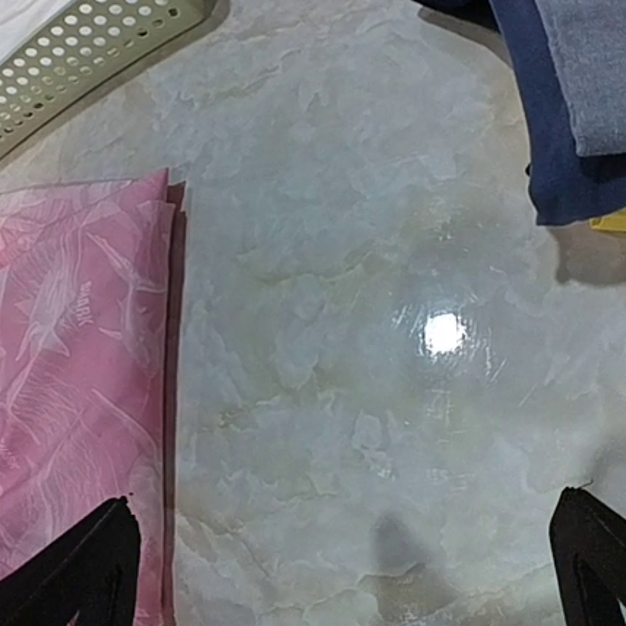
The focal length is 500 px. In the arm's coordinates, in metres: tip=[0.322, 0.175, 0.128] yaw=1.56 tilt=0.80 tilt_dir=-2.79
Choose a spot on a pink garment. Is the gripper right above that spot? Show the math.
Pink garment: pixel (40, 353)
Where the gripper would land: (442, 472)
Error right in the image ~ -0.208 m
Error up in the image ~ 0.056 m
Image right, in the arm's axes = (cos(yaw), sin(yaw)) = (cos(1.56), sin(1.56)) = (0.011, 1.000)
Image up, in the arm's axes = (-sin(yaw), cos(yaw)) = (-1.000, 0.011)
Move = error right * image right + error up * image up = -0.208 * (0.011, 1.000) + 0.056 * (-1.000, 0.011) = (-0.058, -0.207) m
New position = tip + move = (0.322, 0.175) + (-0.058, -0.207) = (0.264, -0.032) m
Distance to move = sqrt((-0.058)**2 + (-0.207)**2) = 0.215 m
Lined up (within 0.02 m)? 0.215 >= 0.02, so no
